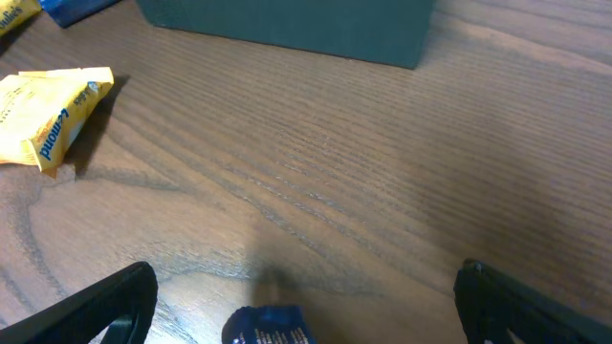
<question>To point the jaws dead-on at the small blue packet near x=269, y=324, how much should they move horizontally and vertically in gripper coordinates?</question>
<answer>left by 1.3 cm and down by 3.2 cm</answer>
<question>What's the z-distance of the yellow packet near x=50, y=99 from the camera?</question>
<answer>17.5 cm</answer>
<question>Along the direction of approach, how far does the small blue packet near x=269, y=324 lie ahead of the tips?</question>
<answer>1.2 cm</answer>
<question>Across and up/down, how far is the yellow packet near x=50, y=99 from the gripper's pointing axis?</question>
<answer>left by 14.5 cm and up by 3.5 cm</answer>
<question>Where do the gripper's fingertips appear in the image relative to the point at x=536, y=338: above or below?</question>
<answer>above</answer>
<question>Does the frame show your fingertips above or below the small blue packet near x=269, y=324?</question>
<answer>above</answer>
